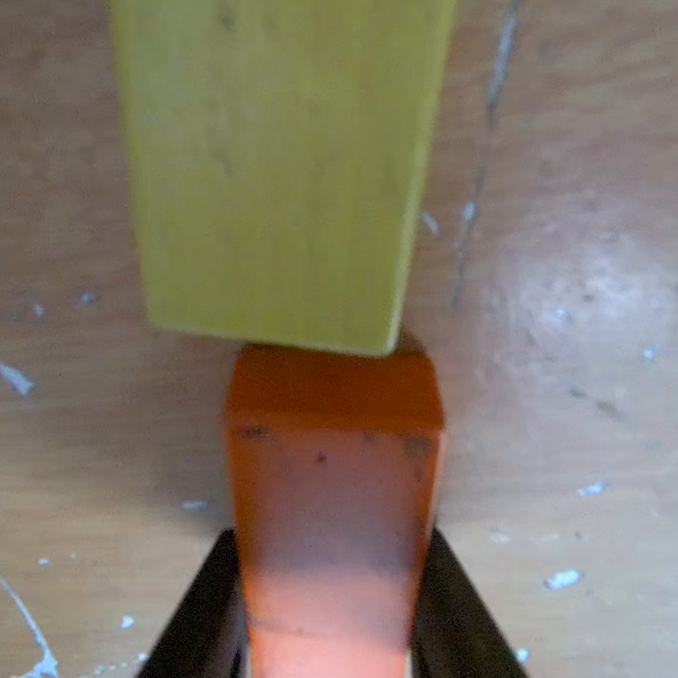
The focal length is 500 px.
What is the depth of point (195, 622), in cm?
7.0
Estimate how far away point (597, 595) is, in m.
0.101
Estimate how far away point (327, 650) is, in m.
0.087
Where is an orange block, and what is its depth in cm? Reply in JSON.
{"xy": [332, 420], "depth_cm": 6.3}
